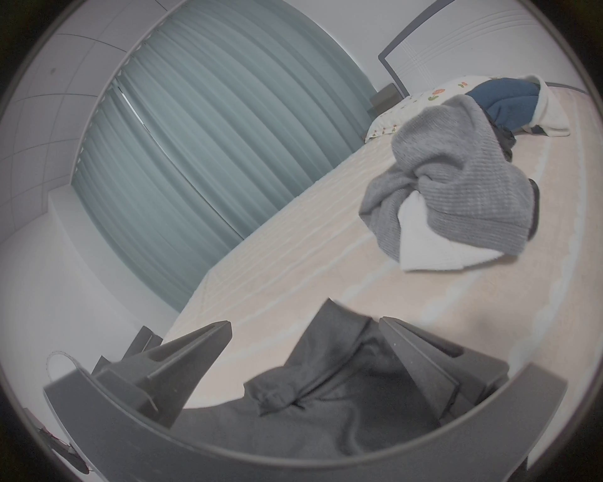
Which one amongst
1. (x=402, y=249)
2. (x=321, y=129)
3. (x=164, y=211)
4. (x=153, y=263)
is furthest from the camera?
(x=153, y=263)

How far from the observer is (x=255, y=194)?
4.177 feet

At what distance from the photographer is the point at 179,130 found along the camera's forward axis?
985 mm

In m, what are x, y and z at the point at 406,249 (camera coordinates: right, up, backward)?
(0.102, -0.007, -0.139)

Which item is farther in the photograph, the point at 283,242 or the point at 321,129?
the point at 321,129

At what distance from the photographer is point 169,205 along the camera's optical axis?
1255 mm

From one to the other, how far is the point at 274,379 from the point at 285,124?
137.8cm

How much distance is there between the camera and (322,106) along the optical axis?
1.025 m

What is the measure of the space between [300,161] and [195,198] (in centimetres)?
96.0

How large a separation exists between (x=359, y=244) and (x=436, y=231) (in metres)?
0.130

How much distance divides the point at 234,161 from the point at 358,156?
940mm

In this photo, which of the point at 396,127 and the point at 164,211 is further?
the point at 164,211

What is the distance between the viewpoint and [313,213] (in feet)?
1.642

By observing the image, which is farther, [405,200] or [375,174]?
[375,174]

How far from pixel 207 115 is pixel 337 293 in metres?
1.523

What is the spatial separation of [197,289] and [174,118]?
1.407 meters

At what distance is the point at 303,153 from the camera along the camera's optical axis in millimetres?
1159

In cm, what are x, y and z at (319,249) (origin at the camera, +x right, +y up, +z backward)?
(3.6, -1.6, -30.5)

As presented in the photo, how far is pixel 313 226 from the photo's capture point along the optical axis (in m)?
0.416

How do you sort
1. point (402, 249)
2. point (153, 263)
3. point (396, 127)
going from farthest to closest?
point (153, 263)
point (396, 127)
point (402, 249)

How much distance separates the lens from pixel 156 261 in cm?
151.3

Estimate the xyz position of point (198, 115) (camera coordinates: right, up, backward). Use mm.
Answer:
(-821, 1005, -957)

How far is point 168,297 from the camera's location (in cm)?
175.1
